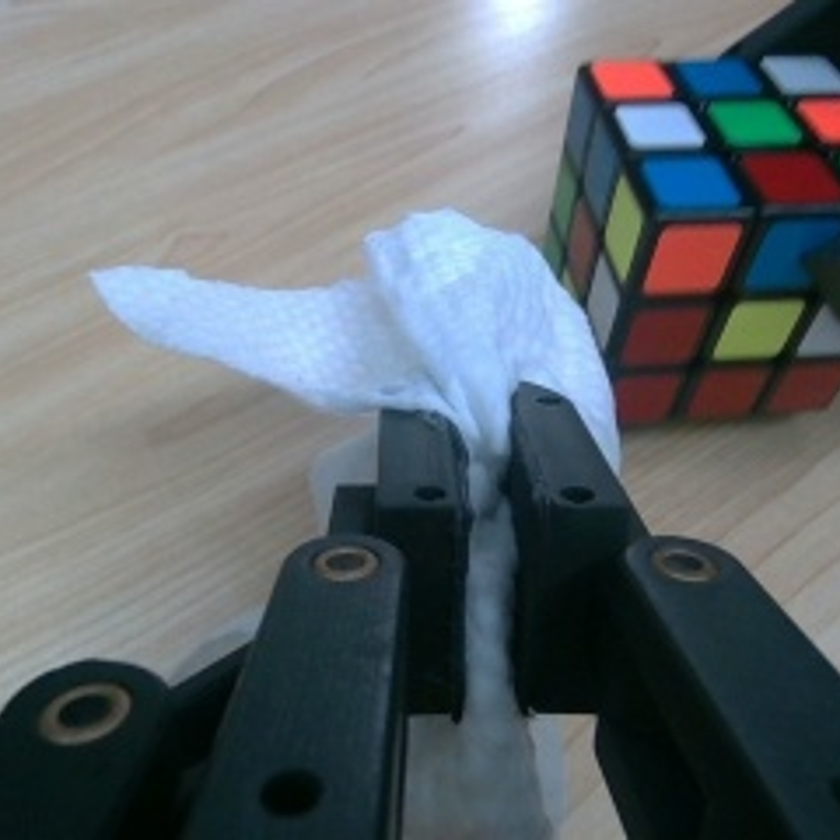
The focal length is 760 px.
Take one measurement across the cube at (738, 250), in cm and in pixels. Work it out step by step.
Real size ≈ 7.5 cm
Edge pixels: (735, 61), (742, 415)
Apparent size = √((742 − 735)² + (415 − 61)²) = 354 px
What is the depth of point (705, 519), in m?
0.168
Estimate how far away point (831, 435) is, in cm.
18.1
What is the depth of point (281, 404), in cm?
18.8
